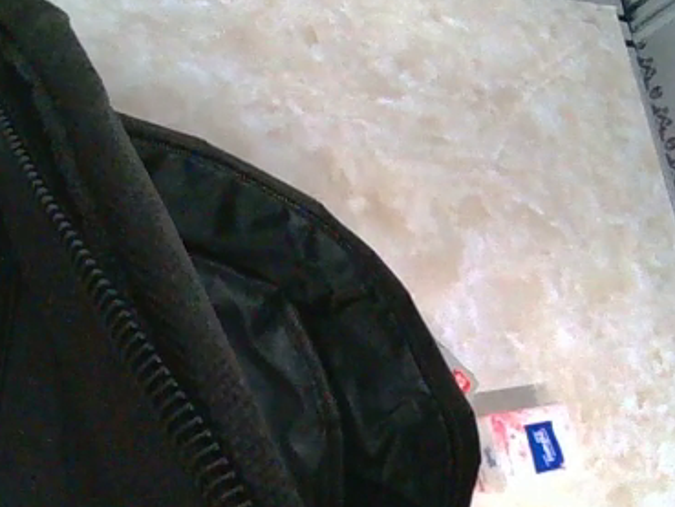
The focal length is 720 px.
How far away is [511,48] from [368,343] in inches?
16.15

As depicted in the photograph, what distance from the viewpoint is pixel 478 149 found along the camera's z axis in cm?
59.2

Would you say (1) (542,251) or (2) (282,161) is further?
(1) (542,251)

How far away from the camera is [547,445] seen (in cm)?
48.8

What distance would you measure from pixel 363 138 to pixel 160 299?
0.46m

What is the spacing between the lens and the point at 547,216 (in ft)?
2.00

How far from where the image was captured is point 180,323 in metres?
0.08

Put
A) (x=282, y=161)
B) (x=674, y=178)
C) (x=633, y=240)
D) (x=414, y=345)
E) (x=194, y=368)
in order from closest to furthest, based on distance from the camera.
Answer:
(x=194, y=368) < (x=414, y=345) < (x=282, y=161) < (x=633, y=240) < (x=674, y=178)

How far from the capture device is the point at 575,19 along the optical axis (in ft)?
2.36

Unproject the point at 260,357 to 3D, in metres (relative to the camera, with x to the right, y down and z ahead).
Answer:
(-0.039, 0.053, 0.358)

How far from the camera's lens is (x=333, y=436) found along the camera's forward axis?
1.142 ft

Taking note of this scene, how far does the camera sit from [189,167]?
31.3 cm

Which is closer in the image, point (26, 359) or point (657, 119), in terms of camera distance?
point (26, 359)

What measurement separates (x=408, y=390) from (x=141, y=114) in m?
0.25

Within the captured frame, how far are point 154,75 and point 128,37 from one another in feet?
0.10

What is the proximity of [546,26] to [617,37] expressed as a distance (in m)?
0.10

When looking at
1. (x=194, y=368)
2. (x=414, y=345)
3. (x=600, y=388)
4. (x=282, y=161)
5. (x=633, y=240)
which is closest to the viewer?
(x=194, y=368)

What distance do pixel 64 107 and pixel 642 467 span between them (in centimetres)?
58.5

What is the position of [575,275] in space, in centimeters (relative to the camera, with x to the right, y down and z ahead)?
(19.3, 1.9, 60.3)

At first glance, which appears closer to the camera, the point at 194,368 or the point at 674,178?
the point at 194,368

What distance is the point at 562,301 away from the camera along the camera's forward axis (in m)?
0.58

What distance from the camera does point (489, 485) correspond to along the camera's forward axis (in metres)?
0.48

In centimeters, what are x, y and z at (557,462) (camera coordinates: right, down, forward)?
(14.8, 14.1, 48.6)
